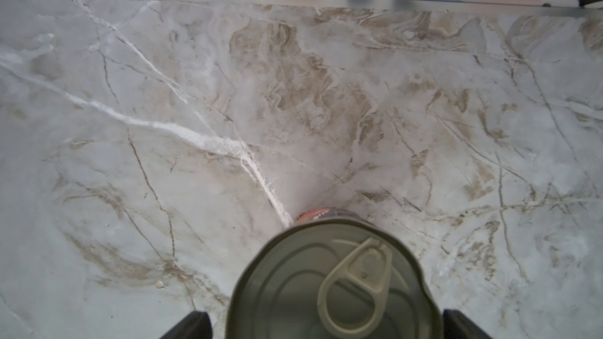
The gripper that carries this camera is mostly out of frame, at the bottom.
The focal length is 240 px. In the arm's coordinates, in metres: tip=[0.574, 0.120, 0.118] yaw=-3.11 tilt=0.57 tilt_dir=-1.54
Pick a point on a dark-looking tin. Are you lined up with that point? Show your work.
Dark-looking tin: pixel (333, 327)
Where the gripper would land: (328, 323)
Offset right in the image ~ 0.001 m
Offset up in the image ~ 0.003 m
Image right, in the arm's axes = (cos(yaw), sin(yaw)) = (cos(-3.11), sin(-3.11)) = (-1.000, -0.032)
Image up, in the arm's axes = (-sin(yaw), cos(yaw)) = (0.032, -1.000)
Move = offset right * image right + offset up * image up = 0.001 * (-1.000, -0.032) + 0.003 * (0.032, -1.000) = (-0.001, -0.003) m
New position = tip + move = (0.574, 0.120) + (-0.001, -0.003) = (0.573, 0.117) m
Length of the move = sqrt((-0.001)**2 + (-0.003)**2) = 0.003 m
Lined up (within 0.02 m)? 0.003 < 0.02, so yes
